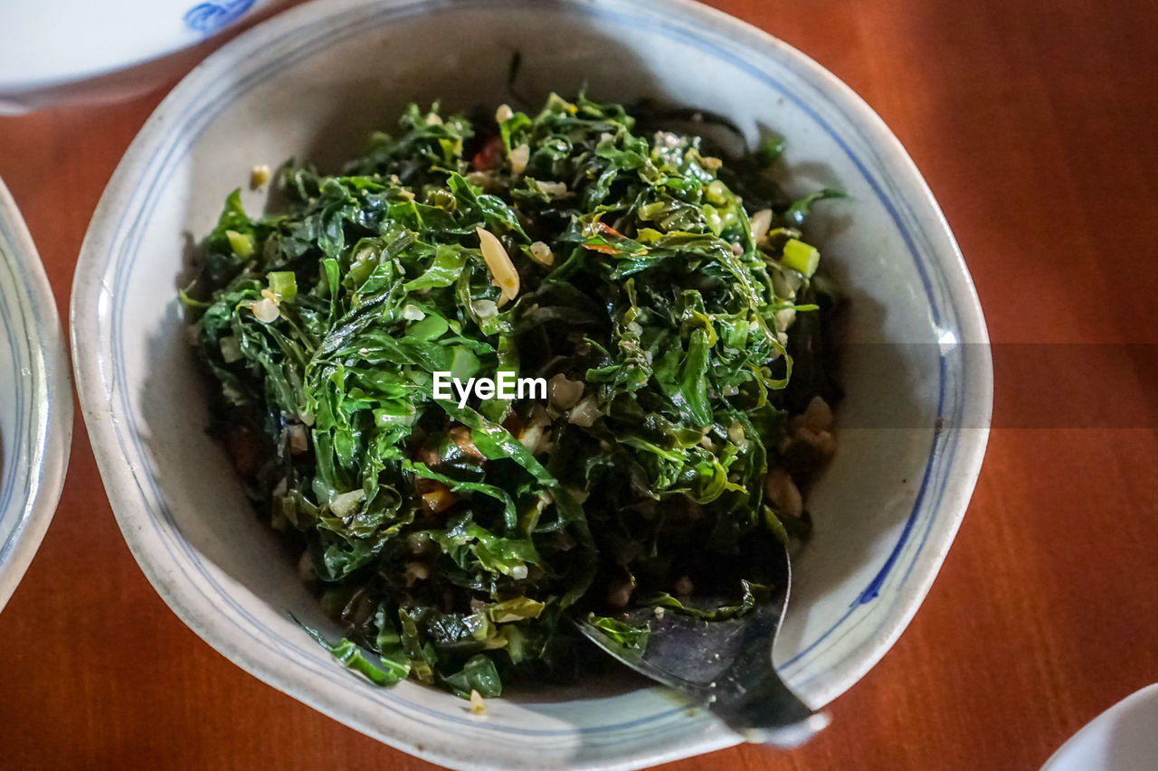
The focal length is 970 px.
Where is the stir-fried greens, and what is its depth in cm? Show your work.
Pixel: (521, 300)
Opposite edges: (215, 416), (822, 351)
Size in pixels = √((822 − 215)² + (416 − 351)²) = 610 px
True size ≈ 13.1 cm
Distance from the camera = focal length × true size ÷ size in pixels = 970 × 13.1 ÷ 610 = 20.8 cm
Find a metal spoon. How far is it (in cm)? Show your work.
Pixel: (724, 666)
Opposite edges: (574, 619), (826, 714)
Size in pixels = √((826 − 574)² + (714 − 619)²) = 269 px
True size ≈ 5.4 cm
Distance from the camera = focal length × true size ÷ size in pixels = 970 × 5.4 ÷ 269 = 19.5 cm
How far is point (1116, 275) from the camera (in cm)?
26.8
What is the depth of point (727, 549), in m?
0.21
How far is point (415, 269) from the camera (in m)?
0.20
